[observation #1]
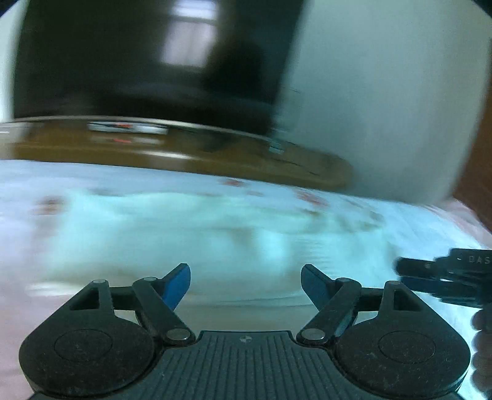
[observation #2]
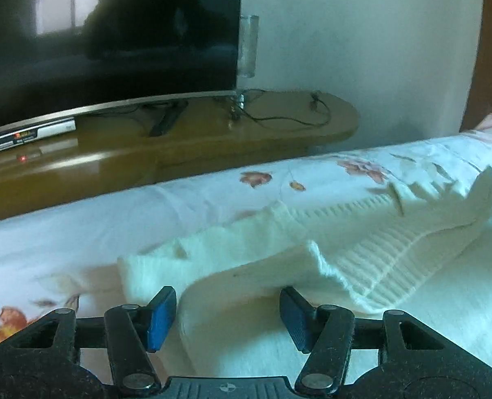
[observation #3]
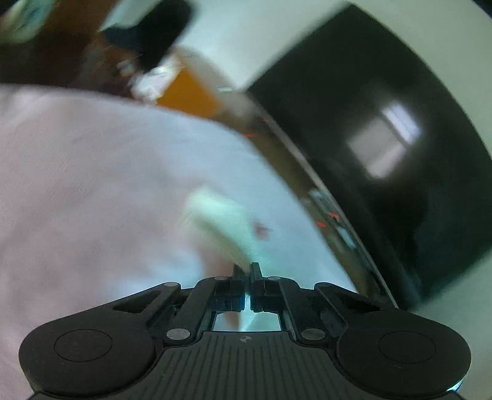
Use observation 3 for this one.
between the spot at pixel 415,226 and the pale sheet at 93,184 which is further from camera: spot at pixel 415,226
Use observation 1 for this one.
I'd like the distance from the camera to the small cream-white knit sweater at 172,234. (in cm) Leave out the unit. 22.7
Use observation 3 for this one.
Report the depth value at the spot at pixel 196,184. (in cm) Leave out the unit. 18.0
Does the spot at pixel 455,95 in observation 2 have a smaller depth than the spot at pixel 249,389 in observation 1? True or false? false
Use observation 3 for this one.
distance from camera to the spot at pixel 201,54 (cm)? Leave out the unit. 123.4
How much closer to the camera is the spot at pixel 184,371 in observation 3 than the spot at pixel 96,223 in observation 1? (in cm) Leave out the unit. 16.0
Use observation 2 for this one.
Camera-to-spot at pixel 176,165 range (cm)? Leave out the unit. 59.1
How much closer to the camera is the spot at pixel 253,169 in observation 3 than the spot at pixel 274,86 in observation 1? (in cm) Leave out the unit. 38.4
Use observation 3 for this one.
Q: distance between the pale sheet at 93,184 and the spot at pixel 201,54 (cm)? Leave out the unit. 153.7
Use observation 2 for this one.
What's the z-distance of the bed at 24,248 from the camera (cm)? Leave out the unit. 18.3
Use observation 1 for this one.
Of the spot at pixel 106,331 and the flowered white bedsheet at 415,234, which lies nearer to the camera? spot at pixel 106,331
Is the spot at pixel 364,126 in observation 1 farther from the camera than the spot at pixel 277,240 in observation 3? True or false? true
